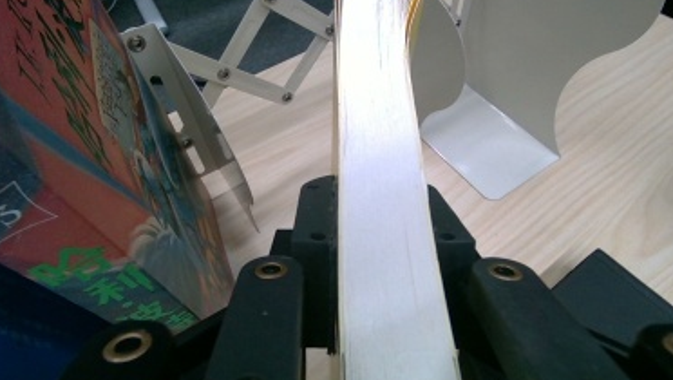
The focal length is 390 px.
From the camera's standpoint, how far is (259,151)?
0.363 metres

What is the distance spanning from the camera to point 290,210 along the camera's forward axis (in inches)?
12.80

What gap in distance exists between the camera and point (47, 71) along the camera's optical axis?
0.089 m

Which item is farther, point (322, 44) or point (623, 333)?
point (322, 44)

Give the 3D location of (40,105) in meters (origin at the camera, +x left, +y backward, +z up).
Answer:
(0.057, -0.075, 0.016)

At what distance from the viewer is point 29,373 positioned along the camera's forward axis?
9.5 cm

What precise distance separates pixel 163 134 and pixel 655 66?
0.484 m

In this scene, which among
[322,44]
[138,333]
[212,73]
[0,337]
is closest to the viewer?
[138,333]

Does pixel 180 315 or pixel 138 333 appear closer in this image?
pixel 138 333

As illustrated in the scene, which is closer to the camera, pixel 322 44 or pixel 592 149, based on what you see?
pixel 322 44

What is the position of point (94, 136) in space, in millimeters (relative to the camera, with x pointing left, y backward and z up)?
(63, -102, 14)

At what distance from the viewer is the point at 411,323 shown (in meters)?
0.067

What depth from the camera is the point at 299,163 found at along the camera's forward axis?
0.353 m

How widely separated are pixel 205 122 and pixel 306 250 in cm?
22.2

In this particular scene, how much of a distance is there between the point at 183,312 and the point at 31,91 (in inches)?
2.28

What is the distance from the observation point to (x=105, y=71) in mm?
150

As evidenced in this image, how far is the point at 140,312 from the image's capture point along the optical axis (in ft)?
0.324

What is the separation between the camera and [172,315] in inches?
4.00

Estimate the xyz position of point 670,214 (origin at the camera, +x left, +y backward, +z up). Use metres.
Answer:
(-0.266, -0.313, -0.019)

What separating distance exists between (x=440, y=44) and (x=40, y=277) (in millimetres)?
229

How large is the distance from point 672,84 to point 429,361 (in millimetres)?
482

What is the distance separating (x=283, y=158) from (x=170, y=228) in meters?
0.221

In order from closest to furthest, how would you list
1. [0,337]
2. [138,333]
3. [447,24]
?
[138,333], [0,337], [447,24]
